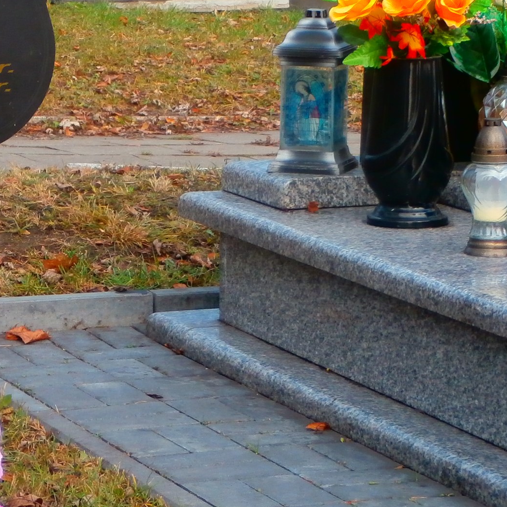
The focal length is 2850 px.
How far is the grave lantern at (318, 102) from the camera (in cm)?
579.6
